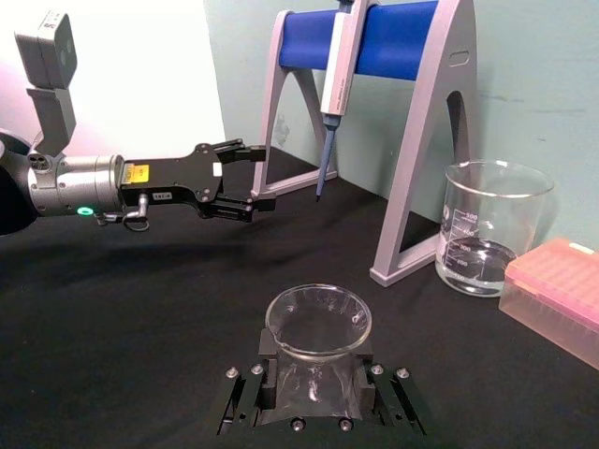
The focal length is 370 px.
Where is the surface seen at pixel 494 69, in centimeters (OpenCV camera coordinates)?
(20.7, -16.3, 38.3)

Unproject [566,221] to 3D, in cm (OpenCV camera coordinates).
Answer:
(27.2, -0.3, 36.9)

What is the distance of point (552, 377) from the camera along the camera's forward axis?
0.944 feet

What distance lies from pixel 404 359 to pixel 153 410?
0.206 metres

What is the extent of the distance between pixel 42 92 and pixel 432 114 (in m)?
0.316

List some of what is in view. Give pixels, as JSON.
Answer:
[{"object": "clear glass conical flask", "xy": [318, 327]}]

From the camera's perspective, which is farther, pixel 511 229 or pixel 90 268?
pixel 90 268

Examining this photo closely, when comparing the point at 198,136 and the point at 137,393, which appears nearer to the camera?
the point at 137,393

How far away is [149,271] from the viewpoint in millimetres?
442

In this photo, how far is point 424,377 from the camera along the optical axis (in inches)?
11.64

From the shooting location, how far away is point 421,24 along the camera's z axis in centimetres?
33.3

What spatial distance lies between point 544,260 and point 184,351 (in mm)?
338

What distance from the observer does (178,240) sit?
50.4cm

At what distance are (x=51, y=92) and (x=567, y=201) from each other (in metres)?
0.464

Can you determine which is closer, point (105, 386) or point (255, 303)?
point (105, 386)

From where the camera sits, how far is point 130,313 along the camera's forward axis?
1.242ft

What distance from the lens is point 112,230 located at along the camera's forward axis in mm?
540

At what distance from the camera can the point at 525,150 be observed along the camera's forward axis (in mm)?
381
